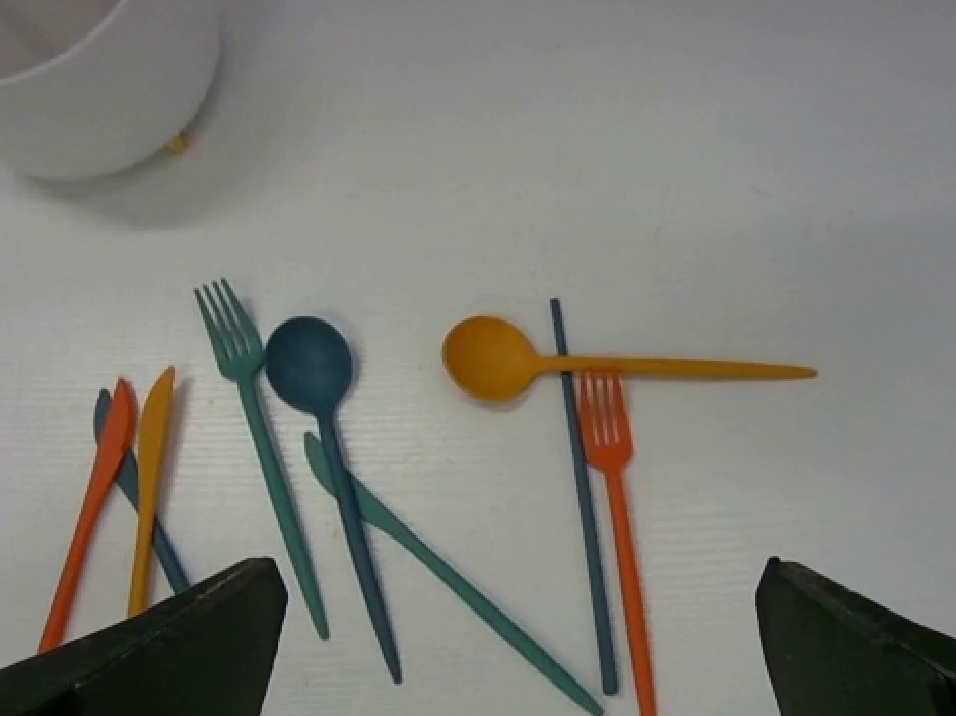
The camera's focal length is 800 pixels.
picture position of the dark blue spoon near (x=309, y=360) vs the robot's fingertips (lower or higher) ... Higher
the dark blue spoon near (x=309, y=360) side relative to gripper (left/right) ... Left
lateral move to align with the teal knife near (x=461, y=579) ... 1.0 inches to the left
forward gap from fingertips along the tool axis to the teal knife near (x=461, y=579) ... 4.7 inches
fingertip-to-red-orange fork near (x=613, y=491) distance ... 8.8 inches
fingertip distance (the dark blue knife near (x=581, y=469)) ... 8.9 inches
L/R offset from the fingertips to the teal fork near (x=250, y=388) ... 5.0 inches to the left
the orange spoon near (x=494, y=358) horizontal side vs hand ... Left
